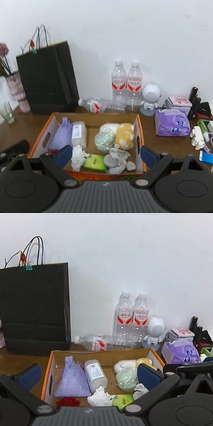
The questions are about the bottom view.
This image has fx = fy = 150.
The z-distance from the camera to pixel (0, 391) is 71 millimetres.
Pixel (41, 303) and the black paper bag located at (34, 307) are 31 millimetres apart.
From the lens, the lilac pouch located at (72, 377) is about 371 millimetres away.
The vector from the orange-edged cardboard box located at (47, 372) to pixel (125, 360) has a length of 229 millimetres.
